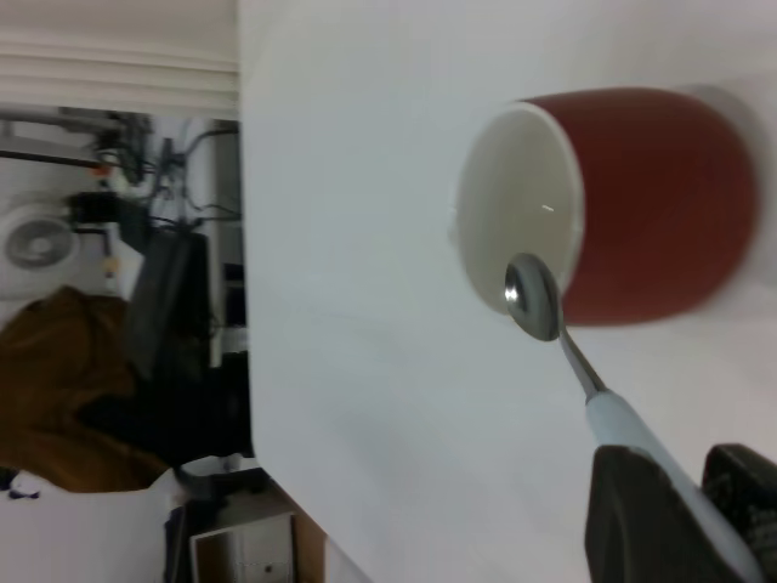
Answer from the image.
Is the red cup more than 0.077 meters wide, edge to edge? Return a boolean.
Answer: true
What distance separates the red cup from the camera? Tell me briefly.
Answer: Estimated at 0.240 meters.
